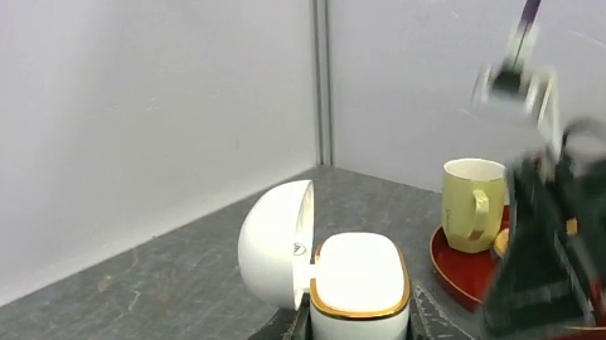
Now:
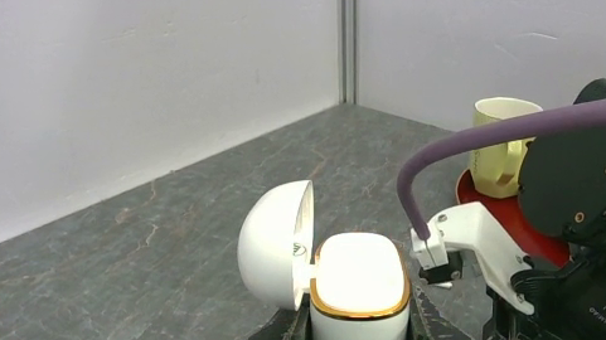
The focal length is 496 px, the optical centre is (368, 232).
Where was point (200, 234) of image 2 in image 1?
[183, 299]
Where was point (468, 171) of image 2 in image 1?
[441, 228]
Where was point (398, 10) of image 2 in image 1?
[369, 79]
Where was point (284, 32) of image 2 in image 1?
[262, 101]
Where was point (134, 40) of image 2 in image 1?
[118, 115]
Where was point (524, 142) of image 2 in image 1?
[491, 200]
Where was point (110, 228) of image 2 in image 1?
[92, 296]
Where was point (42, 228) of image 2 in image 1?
[23, 299]
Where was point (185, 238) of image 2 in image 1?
[168, 304]
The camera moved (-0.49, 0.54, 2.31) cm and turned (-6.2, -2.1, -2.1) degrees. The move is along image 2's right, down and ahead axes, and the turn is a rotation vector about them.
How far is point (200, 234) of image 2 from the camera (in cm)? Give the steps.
Same point in image 1: (183, 299)
Lens distortion: small
Without the rotation = (183, 299) rotated by (6.2, 2.1, 2.1) degrees = (204, 238)
Shift in x = 204 - 200 = 4 px, too small to triangulate
Estimated depth ≈ 57.1 cm
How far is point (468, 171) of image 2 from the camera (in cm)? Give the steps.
Same point in image 1: (441, 228)
Lens distortion: small
Without the rotation = (441, 228) rotated by (6.2, 2.1, 2.1) degrees = (461, 177)
Shift in x = 461 - 468 = -7 px, too small to triangulate
Estimated depth ≈ 64.9 cm
